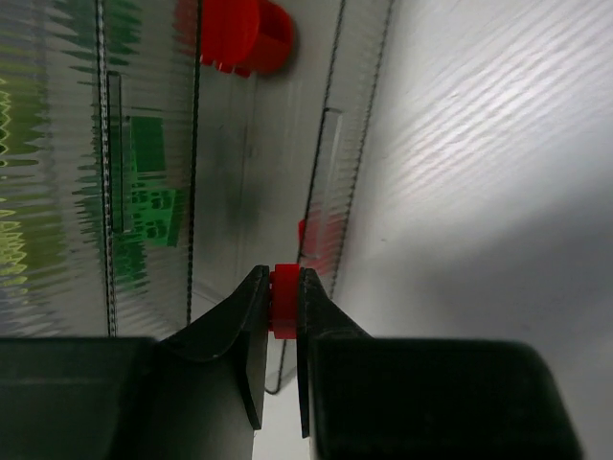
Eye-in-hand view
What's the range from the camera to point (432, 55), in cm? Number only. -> 18.1
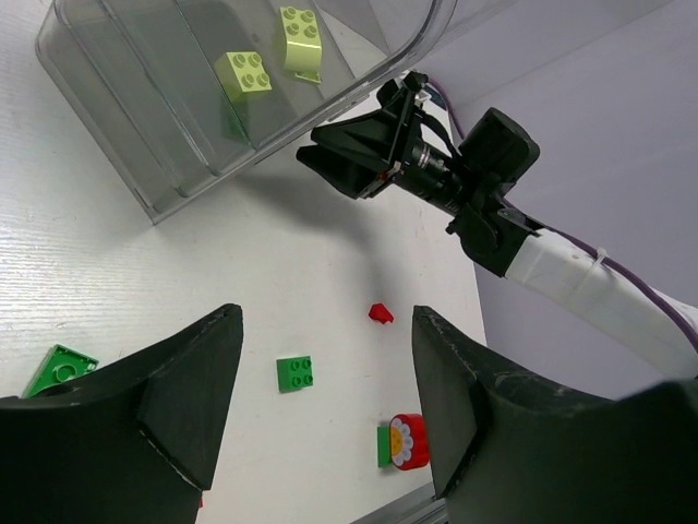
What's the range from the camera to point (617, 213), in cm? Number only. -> 72.6
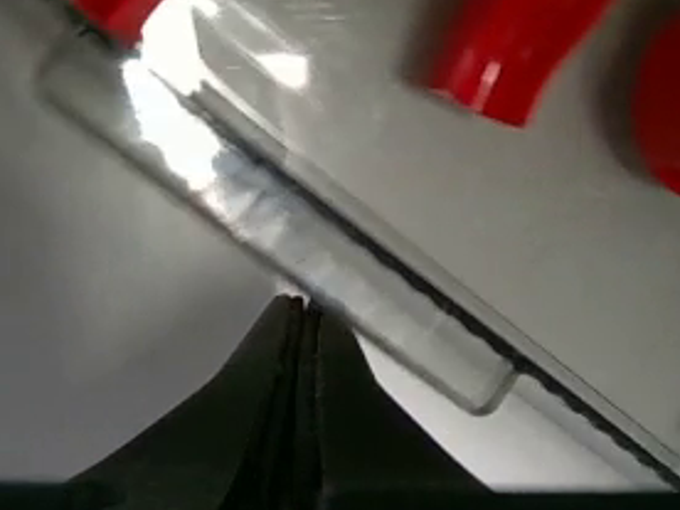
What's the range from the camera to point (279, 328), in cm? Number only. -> 13.0
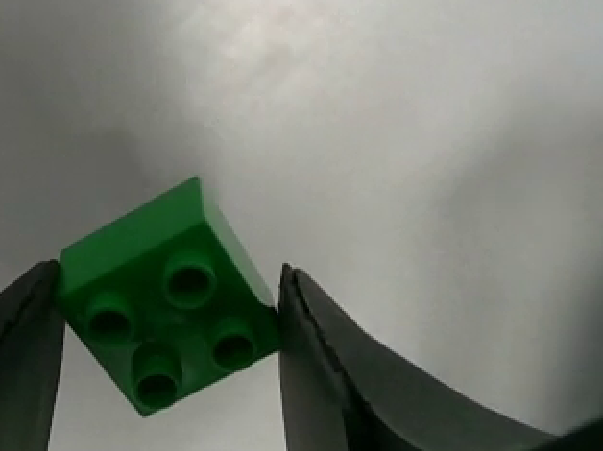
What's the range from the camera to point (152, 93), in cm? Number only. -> 17.3
